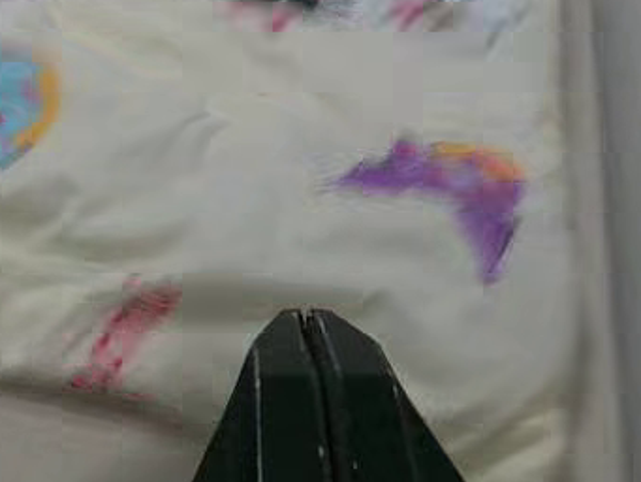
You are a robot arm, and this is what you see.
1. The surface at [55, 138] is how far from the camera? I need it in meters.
around 0.474 m
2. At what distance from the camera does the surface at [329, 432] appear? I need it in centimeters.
around 8.0 cm
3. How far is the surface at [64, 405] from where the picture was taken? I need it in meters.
around 0.434 m
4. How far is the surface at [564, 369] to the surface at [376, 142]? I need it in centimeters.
around 17.4 cm
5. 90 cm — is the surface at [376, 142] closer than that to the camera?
yes
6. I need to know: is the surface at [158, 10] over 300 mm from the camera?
yes
